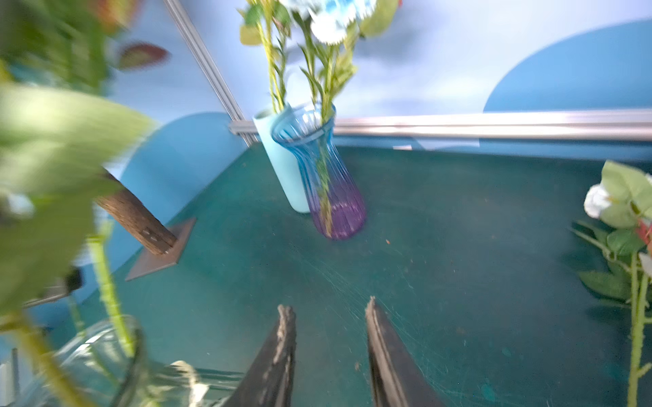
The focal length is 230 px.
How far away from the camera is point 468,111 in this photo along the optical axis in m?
0.438

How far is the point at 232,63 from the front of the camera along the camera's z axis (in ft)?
2.424

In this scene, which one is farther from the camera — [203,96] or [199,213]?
[203,96]

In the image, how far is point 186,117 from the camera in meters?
0.755

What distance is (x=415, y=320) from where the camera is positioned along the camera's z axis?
318 millimetres

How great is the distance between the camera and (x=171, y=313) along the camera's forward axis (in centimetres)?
45.5

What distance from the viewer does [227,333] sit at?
1.267 ft

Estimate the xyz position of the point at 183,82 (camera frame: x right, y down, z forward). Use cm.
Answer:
(-45.9, -33.1, 73.5)

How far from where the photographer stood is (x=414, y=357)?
0.289m

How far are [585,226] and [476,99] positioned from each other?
0.804 ft

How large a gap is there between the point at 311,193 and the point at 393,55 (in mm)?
303

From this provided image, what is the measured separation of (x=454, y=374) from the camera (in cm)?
26.7

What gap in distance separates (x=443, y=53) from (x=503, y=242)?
0.311 m

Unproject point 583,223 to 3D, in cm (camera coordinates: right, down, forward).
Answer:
(37.7, 4.1, 33.2)

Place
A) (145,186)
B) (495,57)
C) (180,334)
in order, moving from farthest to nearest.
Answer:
1. (145,186)
2. (180,334)
3. (495,57)

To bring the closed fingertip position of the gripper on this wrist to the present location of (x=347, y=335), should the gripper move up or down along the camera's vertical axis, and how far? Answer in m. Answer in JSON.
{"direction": "down", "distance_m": 0.141}

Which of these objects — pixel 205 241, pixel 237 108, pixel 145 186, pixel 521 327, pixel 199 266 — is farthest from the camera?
pixel 237 108

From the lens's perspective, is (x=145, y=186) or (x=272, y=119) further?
(x=145, y=186)

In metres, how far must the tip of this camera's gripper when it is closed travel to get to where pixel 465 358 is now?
0.279

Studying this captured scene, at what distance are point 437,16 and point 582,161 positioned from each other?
353 mm

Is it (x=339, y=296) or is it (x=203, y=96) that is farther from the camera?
(x=203, y=96)

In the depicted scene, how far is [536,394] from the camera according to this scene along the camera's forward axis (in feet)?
0.778

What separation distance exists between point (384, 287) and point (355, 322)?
0.069 meters

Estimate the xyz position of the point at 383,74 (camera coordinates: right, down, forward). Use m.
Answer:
(0.122, -0.234, 0.483)

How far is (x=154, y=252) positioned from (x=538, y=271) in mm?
780

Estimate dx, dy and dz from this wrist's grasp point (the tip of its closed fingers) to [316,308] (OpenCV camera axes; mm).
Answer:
(-16, 124, 277)

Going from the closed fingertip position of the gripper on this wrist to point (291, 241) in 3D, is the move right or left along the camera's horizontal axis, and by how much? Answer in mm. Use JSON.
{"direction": "left", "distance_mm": 73}
